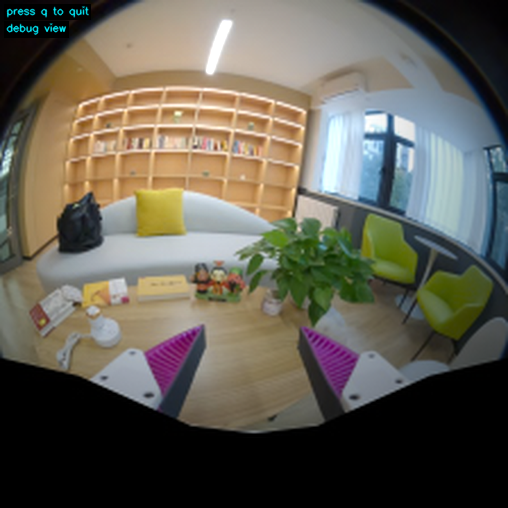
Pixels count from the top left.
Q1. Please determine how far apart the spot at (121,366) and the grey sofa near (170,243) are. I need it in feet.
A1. Approximately 4 ft

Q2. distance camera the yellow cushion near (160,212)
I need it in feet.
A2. Approximately 4 ft

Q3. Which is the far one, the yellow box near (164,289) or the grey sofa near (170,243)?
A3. The grey sofa

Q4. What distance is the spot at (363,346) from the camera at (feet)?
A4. Approximately 4 ft

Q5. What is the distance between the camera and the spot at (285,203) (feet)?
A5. Approximately 11 ft

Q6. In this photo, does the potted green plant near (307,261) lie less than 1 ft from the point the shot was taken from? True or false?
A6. False

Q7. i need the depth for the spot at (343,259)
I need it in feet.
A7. Approximately 2 ft

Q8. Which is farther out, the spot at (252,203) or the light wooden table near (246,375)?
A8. The spot at (252,203)

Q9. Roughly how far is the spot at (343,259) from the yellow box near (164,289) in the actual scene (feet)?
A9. Approximately 2 ft

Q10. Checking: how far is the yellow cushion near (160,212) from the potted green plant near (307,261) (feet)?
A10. Approximately 4 ft

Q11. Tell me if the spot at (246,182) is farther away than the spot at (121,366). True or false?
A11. True

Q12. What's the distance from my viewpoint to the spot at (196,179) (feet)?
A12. Approximately 9 ft

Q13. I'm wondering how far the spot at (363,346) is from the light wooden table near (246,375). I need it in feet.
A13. Approximately 4 ft

